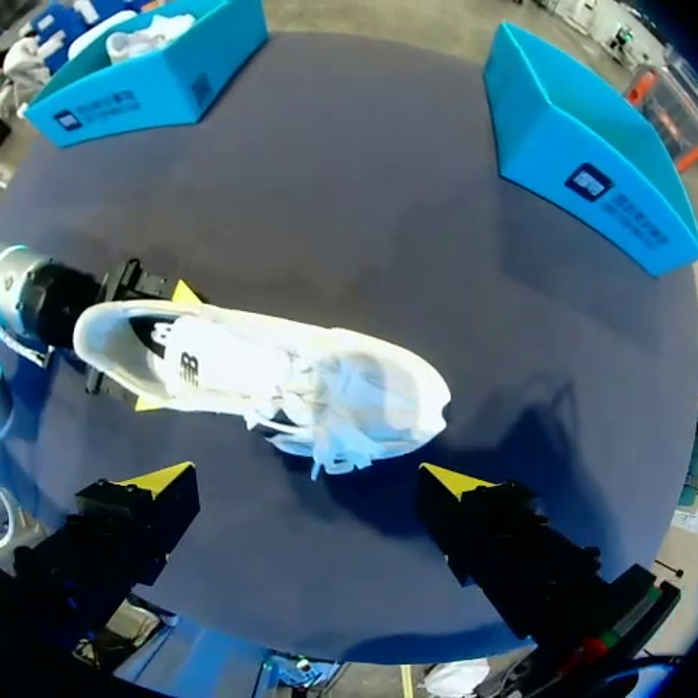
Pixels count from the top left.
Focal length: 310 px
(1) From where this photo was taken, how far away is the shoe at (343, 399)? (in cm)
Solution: Approximately 19.2cm
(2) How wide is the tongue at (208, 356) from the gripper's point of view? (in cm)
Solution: Approximately 4.0cm
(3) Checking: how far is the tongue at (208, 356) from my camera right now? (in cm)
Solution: Approximately 18.0cm
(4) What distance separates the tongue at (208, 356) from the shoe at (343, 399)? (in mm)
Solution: Approximately 88mm
